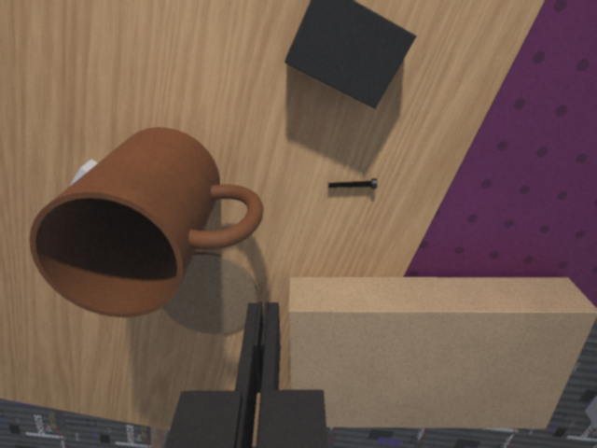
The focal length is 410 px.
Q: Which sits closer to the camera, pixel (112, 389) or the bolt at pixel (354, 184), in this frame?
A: The bolt at pixel (354, 184).
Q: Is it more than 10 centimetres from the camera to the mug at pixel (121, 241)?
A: Yes.
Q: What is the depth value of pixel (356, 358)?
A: 32.9 centimetres.
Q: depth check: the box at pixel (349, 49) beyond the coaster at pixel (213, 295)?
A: No.
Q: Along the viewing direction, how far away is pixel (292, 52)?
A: 23.1 centimetres.
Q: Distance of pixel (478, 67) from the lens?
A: 26.1 centimetres.
